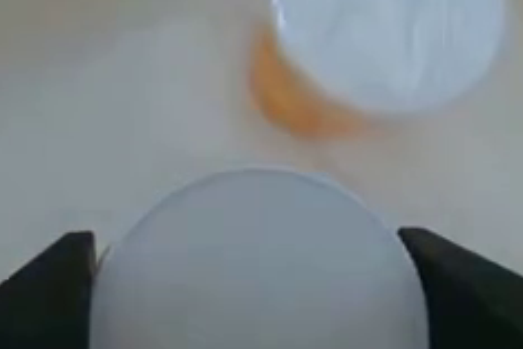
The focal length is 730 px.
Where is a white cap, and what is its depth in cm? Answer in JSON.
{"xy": [260, 300], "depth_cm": 9.0}
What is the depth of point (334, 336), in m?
0.09
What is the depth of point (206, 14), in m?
0.20
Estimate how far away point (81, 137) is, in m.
0.20
